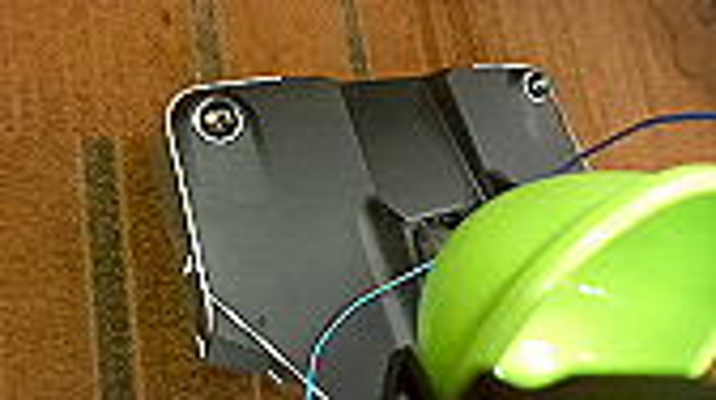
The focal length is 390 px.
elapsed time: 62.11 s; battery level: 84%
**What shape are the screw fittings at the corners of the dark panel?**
Round

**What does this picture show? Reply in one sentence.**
A shiny lime-green, bowl-like object sits in front of a dark grey panel with screws in its corners, with blue wires nearby and a brown striped surface beneath.

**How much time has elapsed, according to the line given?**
62.11 s

**Tell me if the spot at pixel column 31, row 19 is farther away than the spot at pixel column 696, row 338.**
Yes

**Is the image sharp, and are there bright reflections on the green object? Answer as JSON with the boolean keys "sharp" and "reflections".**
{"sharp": false, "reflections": true}

**The lime-green bowl seen at column 577, row 287 — depth? A rough figure will do.**
6 inches

**Can you tell how far the spot at pixel column 543, row 151 is from the camera? A rough figure will do.**
27 inches

